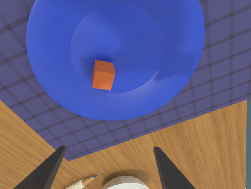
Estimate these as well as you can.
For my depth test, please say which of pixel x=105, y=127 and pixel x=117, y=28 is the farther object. pixel x=105, y=127
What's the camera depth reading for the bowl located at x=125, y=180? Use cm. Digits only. 38.5
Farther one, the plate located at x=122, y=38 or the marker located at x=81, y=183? marker
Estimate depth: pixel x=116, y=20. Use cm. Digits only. 20.3
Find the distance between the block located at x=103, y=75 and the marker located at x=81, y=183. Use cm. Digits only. 29.5
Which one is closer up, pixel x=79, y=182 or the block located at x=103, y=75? block located at x=103, y=75
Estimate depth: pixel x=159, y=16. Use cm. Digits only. 20.6
